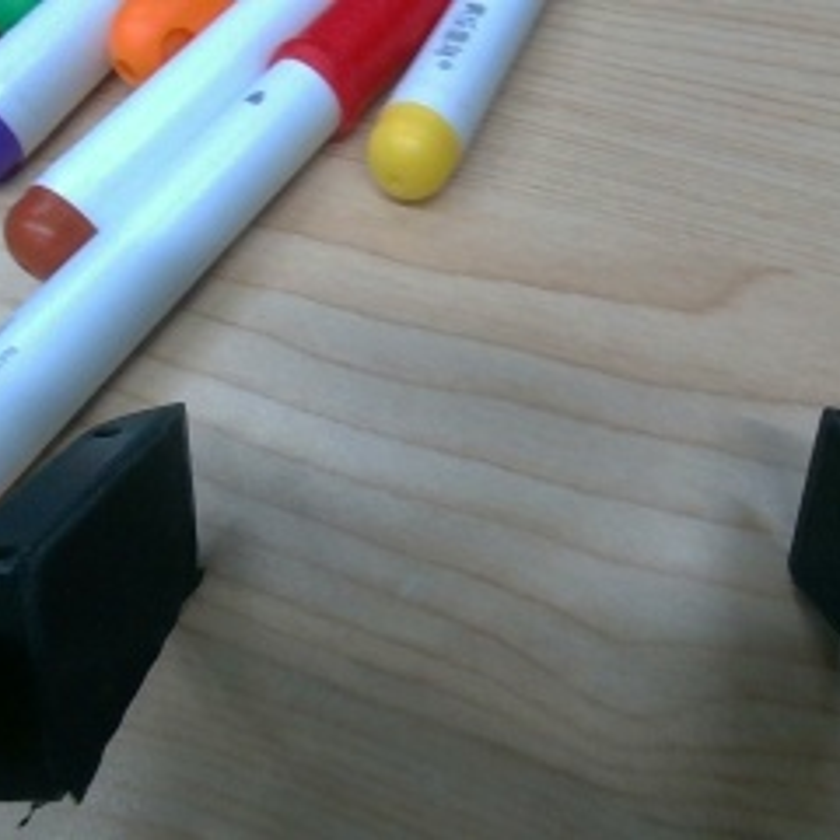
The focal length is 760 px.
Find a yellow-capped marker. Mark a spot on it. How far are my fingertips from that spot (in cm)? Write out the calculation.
Where the fingertips would meet: pixel (478, 463), depth: about 11.2 cm
Yellow-capped marker: pixel (432, 113), depth: about 12.2 cm
Ahead = object depth - fingertip depth = 12.2 - 11.2 = 1.0 cm
Right of the fingertips: about -0.7 cm
Down from the fingertips: about -5.6 cm
Total distance = sqrt(ahead^2 + right^2 + down^2) = sqrt(1.0^2 + (-0.7)^2 + (-5.6)^2) = 5.7 cm
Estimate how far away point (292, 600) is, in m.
0.101
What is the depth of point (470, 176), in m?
0.134
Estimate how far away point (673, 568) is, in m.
0.102
